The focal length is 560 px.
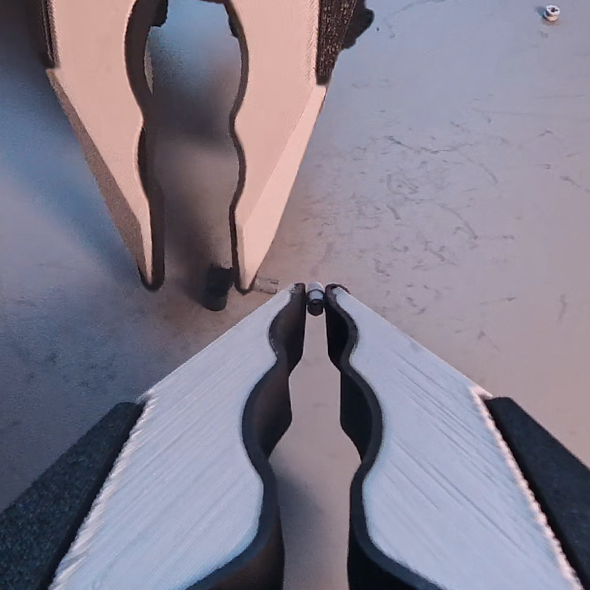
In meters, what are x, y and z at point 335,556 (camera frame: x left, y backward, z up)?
(-0.012, -0.152, -0.075)

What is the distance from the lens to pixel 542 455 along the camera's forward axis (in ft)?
0.267

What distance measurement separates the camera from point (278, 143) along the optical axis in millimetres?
163

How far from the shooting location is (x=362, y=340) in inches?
4.39

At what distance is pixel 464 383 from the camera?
3.84 inches

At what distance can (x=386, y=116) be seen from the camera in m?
0.249

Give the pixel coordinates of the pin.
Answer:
[313,300]

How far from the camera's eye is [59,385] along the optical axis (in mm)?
173

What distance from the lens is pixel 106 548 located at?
6.9cm

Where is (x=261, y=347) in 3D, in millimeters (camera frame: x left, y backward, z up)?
(6, -109, -11)

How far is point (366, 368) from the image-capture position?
0.102 metres
